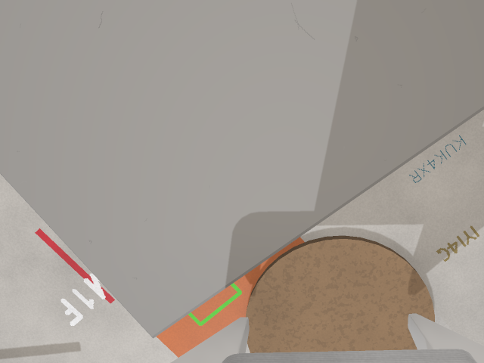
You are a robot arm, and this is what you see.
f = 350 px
Input: what sideways move puts the gripper in line with the coaster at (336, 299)? A rough figure will do. Spell it out.
Output: Right: five millimetres.
Input: What planar nudge makes the fingers point straight at the point at (73, 280)? A rough figure will do. Spell it out.
Output: Left: one hundred sixteen millimetres; up: eleven millimetres.
Input: vertical gripper-frame offset to the coaster? A rough figure will do. Spell it out.
Output: Up: five millimetres.
Input: Tell me how to nudge the arm so it's aiming right at the point at (271, 260). A rough figure will do. Spell it out.
Output: Left: twenty-five millimetres; up: twenty-two millimetres.
Input: displacement to the point at (422, 181), fingertip origin, gripper axes
A rough figure will do. Spell it out.
Output: Right: forty-one millimetres; up: fifty-eight millimetres; forward: fourteen millimetres.
Input: How far should the end effector advance along its axis to be level with the coaster? A rough figure will do. Spell it out.
Output: Ten millimetres.
Input: what's the forward distance to the point at (73, 280) from the fingertips along the gripper's axis
A rough figure will do. Spell it out.
Output: Fifteen millimetres.
